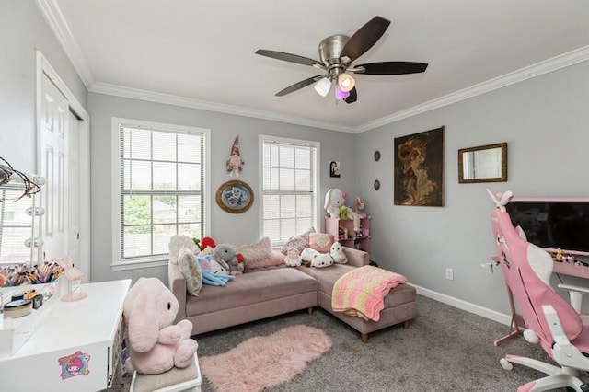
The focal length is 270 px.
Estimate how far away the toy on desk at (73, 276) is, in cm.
160.7
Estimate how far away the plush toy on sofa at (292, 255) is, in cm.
358.2
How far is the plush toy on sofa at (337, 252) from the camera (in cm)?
358.2
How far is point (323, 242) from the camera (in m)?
3.85
